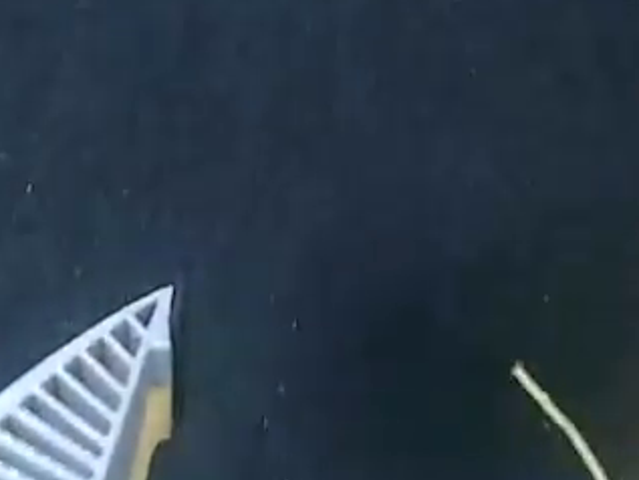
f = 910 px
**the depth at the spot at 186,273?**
Close to 18.2 cm.

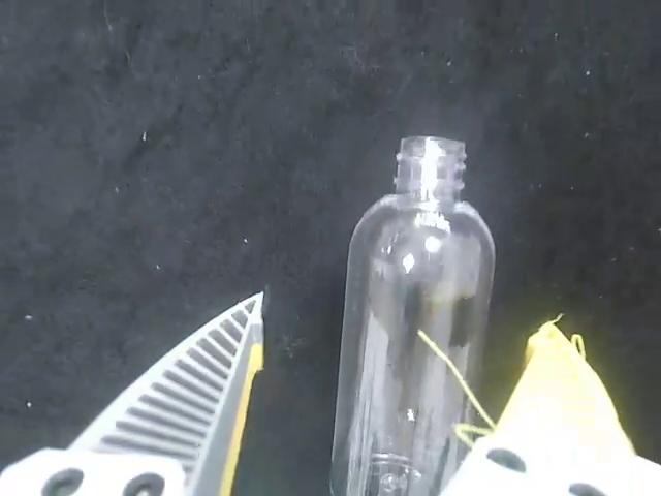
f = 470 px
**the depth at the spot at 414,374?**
Close to 11.6 cm.

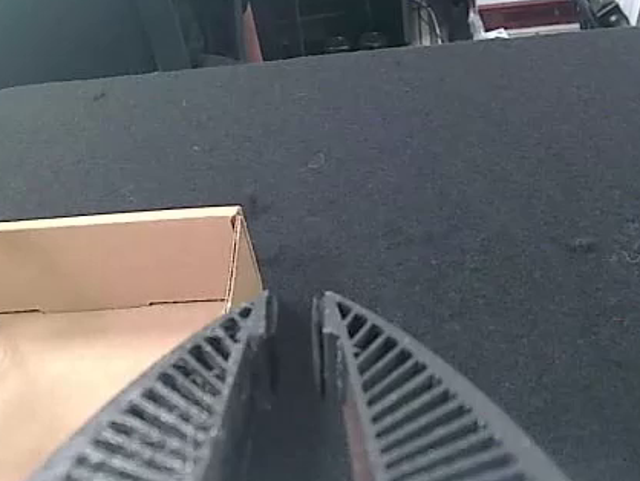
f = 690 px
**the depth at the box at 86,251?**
Close to 27.0 cm.

